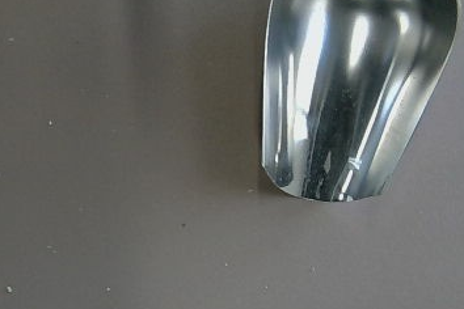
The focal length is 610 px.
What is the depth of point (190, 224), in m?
0.350
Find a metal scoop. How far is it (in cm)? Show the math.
Position in the image: (362, 17)
Edge pixels: (270, 13), (451, 43)
Apparent size = sqrt((451 - 270)^2 + (43 - 13)^2) = 183 px
True size: about 9.5 cm
Depth = focal length * true size / apparent size = 610 * 9.5 / 183 = 31.7 cm
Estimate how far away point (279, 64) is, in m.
0.322
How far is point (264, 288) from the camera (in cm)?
34.9
